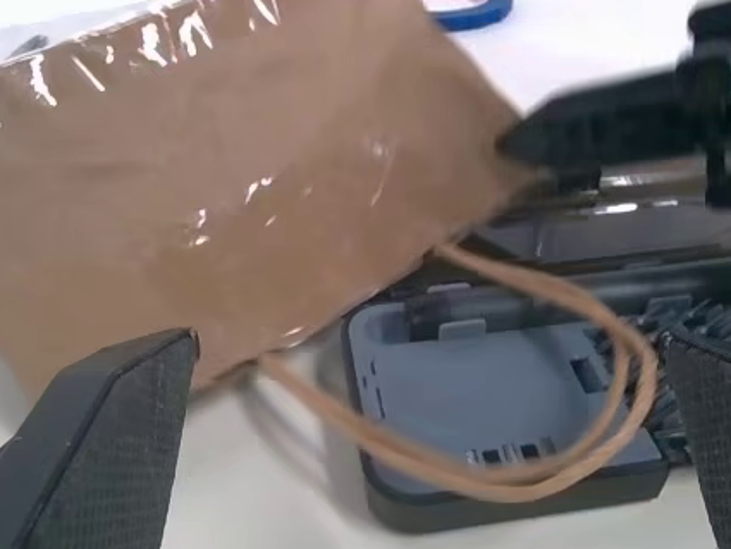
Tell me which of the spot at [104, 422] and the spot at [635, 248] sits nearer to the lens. spot at [104, 422]
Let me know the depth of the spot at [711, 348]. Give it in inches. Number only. 3.4
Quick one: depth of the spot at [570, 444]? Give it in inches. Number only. 7.3
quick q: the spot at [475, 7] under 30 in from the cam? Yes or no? yes
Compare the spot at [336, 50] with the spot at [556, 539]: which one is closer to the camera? spot at [556, 539]
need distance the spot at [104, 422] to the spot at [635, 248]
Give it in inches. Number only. 9.6
